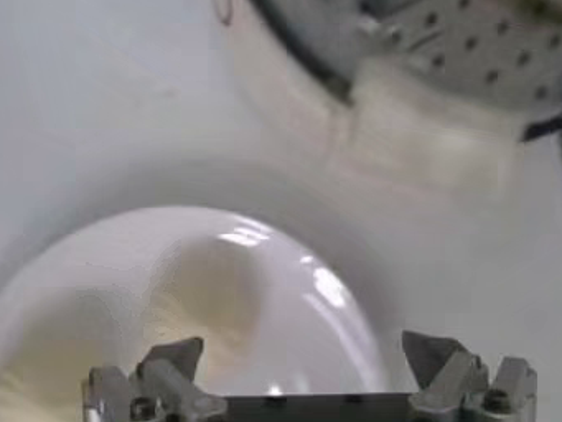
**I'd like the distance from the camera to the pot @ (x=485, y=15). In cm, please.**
32.3cm.

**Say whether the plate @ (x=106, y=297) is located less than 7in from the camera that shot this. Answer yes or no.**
No.

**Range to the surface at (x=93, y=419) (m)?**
0.160m.

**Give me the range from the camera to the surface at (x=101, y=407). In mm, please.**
158mm.

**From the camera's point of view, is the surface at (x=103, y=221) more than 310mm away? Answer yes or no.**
Yes.

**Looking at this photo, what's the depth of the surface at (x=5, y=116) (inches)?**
16.1in.

